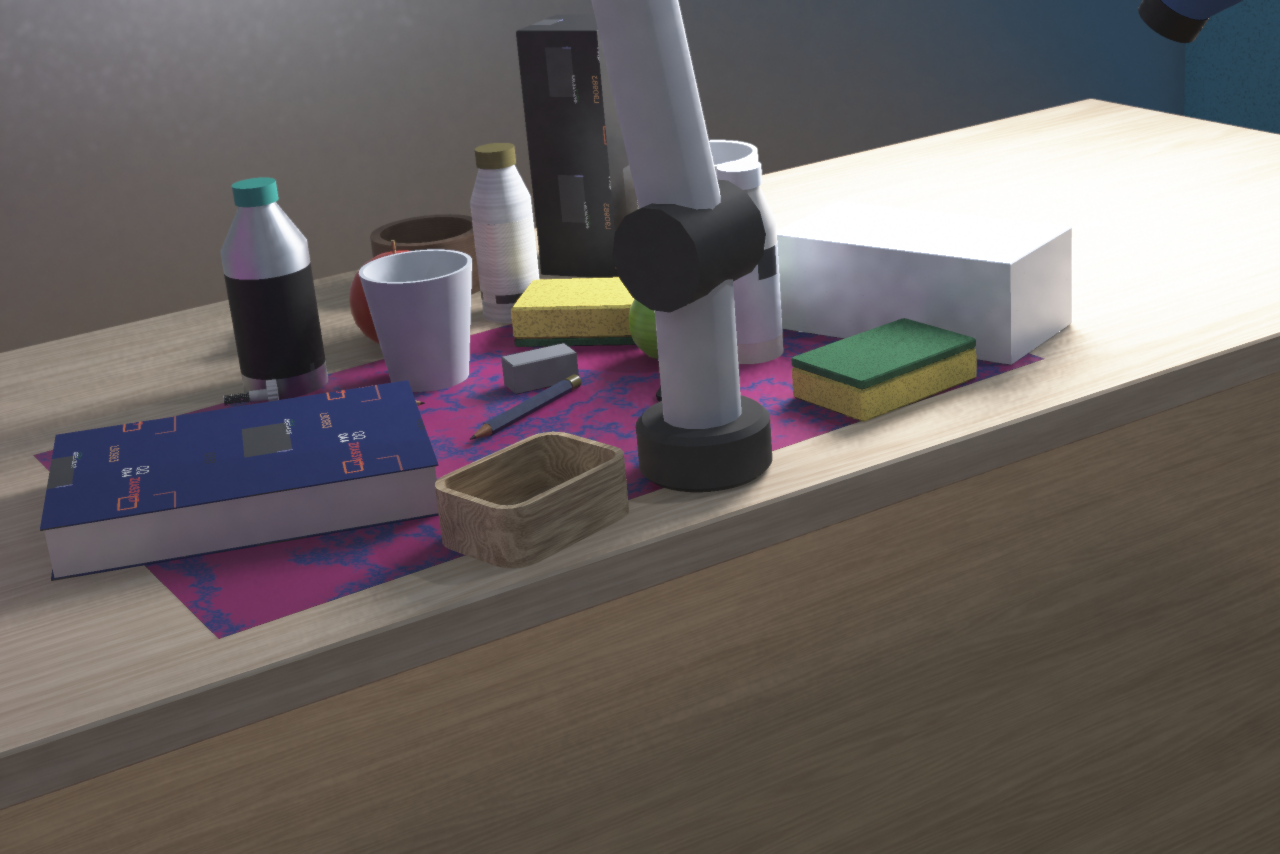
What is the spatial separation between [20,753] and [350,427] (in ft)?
1.08

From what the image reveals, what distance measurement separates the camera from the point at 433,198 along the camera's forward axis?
397.8cm

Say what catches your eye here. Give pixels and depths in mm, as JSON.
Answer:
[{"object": "book", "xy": [237, 479], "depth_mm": 1083}, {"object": "tray", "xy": [540, 515], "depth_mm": 1014}]

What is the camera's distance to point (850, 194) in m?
1.68

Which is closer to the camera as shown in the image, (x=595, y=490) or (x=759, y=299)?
(x=595, y=490)

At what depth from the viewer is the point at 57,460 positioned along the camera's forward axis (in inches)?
44.68

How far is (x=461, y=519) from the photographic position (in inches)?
40.49

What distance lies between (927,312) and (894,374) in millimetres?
110

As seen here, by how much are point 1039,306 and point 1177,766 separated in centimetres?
122.6

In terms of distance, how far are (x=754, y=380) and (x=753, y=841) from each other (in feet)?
3.65

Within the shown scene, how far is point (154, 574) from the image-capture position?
1047mm

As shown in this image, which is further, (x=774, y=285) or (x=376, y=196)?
(x=376, y=196)

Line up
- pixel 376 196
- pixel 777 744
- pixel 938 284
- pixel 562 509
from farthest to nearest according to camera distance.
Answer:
pixel 376 196, pixel 777 744, pixel 938 284, pixel 562 509

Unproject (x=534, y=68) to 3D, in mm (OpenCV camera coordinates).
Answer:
(-83, -282, 1460)

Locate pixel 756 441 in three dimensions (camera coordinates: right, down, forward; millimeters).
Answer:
(68, 9, 1090)

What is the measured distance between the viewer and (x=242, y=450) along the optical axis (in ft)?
3.69

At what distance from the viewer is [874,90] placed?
4.25 m

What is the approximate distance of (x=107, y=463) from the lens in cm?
112.3
